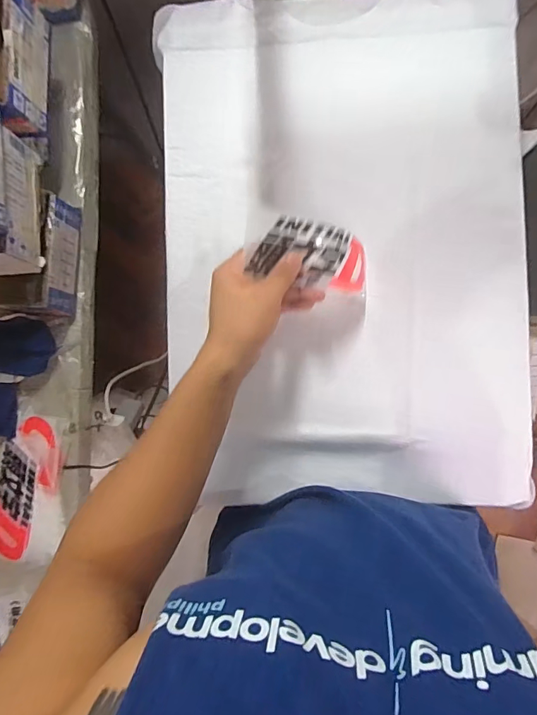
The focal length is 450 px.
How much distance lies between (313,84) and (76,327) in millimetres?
473

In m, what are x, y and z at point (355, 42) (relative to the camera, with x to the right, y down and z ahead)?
(0.105, -0.375, 0.531)

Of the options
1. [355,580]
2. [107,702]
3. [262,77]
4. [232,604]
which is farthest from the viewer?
[262,77]

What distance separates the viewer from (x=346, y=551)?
32.1cm

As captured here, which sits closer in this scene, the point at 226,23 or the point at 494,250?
the point at 494,250

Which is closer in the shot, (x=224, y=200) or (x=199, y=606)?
(x=199, y=606)

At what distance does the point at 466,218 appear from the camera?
0.488 meters

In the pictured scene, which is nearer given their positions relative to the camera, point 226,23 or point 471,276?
point 471,276

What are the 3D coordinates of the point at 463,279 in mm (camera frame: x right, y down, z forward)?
(216, -86, 487)

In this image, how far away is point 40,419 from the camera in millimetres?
687

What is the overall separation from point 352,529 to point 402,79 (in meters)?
0.499

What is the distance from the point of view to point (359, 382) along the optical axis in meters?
0.513

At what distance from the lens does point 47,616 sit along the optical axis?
31.3cm

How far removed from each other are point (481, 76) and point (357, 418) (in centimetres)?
41.8

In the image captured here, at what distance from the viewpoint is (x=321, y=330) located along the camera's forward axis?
512mm

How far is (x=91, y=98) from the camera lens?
0.728 metres

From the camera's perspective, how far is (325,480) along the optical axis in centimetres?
50.9

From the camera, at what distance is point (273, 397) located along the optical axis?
0.517 metres

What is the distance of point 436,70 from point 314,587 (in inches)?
21.98

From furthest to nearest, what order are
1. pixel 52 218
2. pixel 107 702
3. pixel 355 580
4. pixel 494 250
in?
pixel 52 218
pixel 494 250
pixel 355 580
pixel 107 702

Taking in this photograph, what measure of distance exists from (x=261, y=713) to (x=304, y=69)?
60.3 centimetres

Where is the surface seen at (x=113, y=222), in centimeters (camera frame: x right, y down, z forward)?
(-52.2, -45.7, 154.4)

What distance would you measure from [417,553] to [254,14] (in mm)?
621
